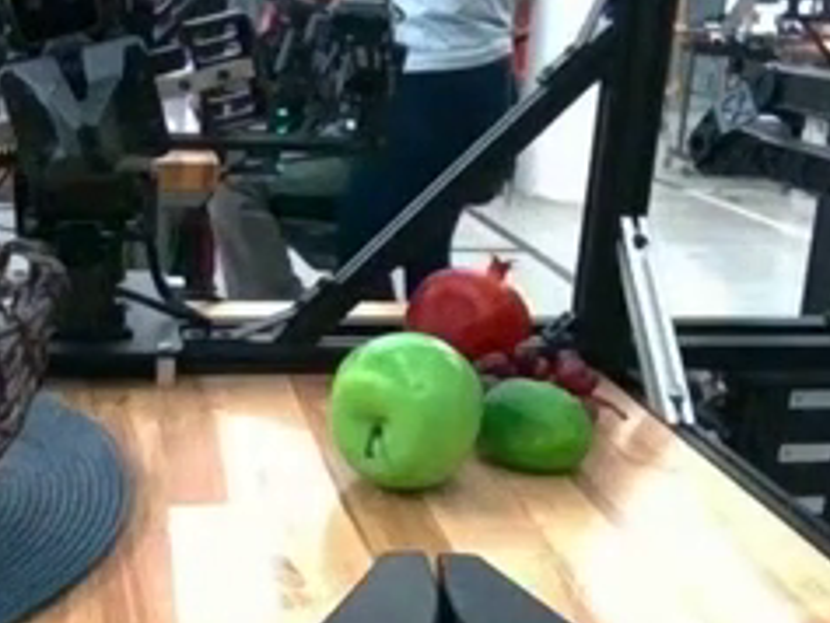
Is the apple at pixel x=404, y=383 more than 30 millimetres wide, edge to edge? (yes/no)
Yes.
